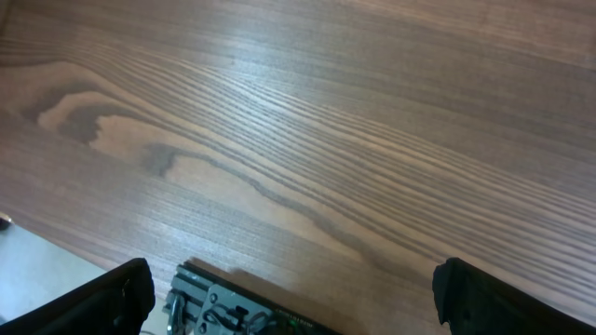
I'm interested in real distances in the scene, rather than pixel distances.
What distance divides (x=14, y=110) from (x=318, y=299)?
1.647ft

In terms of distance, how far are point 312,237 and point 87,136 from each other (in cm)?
33.4

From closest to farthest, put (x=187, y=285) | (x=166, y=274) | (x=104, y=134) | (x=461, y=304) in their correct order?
(x=461, y=304) → (x=187, y=285) → (x=166, y=274) → (x=104, y=134)

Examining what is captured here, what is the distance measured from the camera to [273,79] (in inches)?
14.30

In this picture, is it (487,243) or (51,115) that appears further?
(51,115)

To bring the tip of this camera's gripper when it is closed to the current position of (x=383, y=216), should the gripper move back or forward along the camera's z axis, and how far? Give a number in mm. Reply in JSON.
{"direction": "forward", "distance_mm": 235}

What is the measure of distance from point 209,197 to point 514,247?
1.107ft

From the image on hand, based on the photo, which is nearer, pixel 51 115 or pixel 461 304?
pixel 461 304

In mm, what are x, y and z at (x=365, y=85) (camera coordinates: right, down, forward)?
(76, -94, 343)

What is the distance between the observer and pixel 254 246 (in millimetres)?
356

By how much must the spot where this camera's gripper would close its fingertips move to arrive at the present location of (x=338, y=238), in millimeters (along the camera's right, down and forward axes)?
(45, 45, 243)

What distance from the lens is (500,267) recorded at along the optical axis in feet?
1.003

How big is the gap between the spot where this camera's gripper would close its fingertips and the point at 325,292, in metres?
0.266

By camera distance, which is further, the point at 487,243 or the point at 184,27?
the point at 184,27

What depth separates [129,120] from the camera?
397 mm

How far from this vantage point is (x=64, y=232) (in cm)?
40.7

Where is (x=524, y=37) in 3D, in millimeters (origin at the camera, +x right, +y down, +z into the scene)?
(238, -137, 314)

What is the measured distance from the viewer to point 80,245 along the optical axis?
1.315 feet

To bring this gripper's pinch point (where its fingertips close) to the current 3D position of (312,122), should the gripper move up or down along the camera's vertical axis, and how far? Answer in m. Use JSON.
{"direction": "up", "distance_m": 0.087}

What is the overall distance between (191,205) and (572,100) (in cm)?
43.1

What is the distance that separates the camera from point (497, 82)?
317mm

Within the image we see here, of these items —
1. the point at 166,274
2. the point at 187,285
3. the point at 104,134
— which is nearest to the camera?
the point at 187,285

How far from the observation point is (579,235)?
294 mm

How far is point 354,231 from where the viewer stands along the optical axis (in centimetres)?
33.5

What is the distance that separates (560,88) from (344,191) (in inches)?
9.59

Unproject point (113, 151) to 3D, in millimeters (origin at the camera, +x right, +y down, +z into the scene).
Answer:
(-247, -22, 399)

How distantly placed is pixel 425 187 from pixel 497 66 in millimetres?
149
